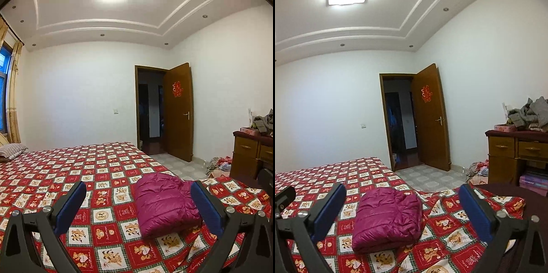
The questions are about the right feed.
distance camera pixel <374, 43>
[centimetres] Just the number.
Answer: 237.5
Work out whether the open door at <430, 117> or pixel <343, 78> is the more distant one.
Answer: open door at <430, 117>
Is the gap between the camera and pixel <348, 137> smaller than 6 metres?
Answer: yes
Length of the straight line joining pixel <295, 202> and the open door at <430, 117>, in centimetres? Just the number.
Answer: 267.7
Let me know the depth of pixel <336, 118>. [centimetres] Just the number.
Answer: 224.6
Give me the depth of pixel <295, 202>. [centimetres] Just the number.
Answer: 60.7
